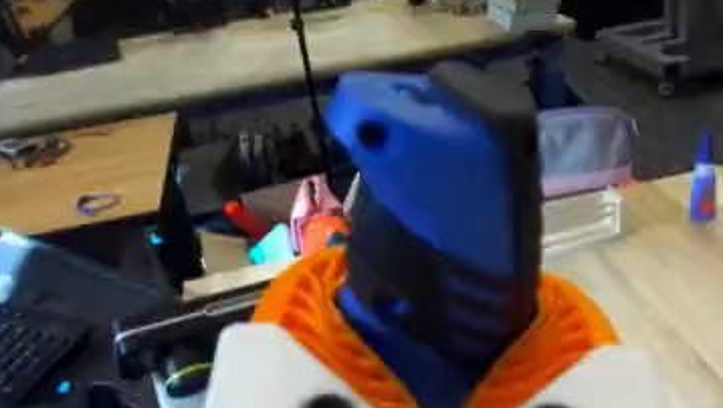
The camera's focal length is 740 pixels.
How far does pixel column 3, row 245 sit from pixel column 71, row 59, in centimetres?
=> 204.2 centimetres
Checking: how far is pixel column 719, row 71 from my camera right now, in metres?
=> 4.096 metres
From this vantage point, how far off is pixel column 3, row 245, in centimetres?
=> 109.1 centimetres
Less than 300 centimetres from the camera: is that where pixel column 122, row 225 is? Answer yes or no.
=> yes
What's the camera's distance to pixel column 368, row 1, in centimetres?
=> 323.1 centimetres
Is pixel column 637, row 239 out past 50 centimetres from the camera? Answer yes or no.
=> yes
